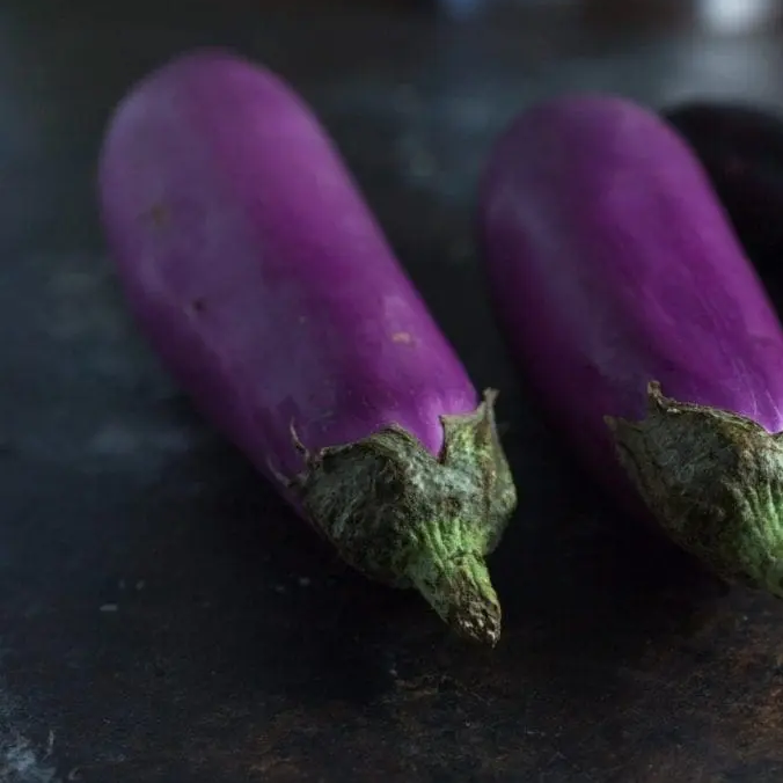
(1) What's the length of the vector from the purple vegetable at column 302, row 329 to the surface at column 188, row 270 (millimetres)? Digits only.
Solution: 42
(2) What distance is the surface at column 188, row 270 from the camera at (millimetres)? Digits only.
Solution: 409
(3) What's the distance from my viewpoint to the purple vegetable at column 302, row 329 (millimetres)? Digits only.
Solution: 384
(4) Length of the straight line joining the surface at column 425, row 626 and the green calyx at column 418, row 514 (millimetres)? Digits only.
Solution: 40
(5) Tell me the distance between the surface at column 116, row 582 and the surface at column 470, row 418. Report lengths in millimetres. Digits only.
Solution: 92
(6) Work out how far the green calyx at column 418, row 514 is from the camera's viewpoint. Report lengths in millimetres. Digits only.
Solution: 358
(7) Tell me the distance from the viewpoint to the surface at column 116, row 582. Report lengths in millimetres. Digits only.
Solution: 397
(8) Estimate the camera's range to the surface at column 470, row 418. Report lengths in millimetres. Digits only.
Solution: 375
